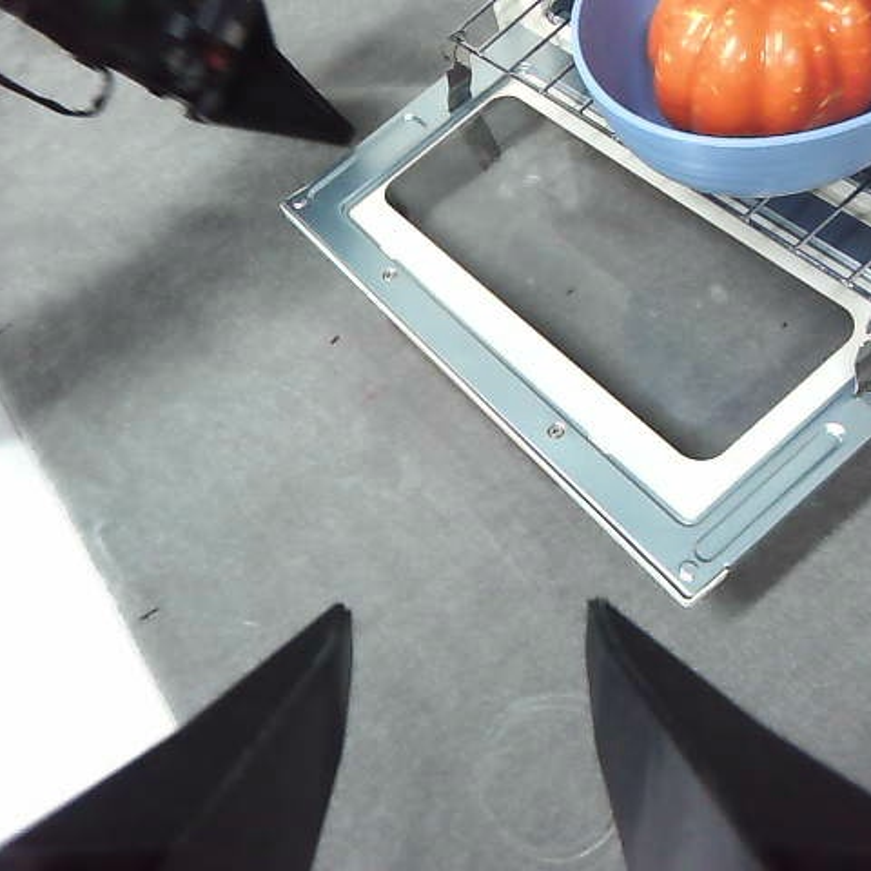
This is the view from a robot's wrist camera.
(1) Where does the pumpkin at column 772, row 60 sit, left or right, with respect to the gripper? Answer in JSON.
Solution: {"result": "right"}
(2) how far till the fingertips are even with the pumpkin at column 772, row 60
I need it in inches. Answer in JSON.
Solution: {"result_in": 7.4}
